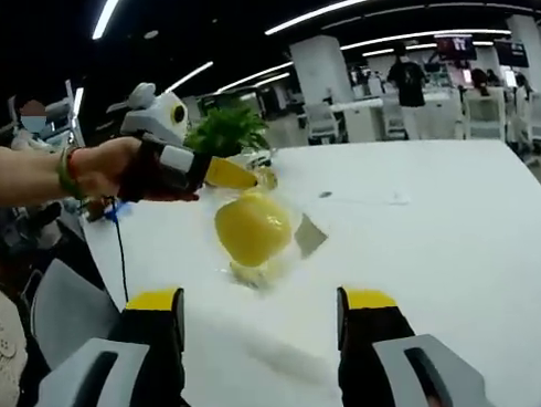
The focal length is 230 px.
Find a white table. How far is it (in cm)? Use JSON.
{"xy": [457, 225], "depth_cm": 34.1}
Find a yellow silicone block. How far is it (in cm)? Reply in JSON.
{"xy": [253, 227], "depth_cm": 22.8}
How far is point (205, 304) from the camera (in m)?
0.373
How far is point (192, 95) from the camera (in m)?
5.457
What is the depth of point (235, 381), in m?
0.220
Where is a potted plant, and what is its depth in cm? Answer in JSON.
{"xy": [225, 132], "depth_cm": 87.7}
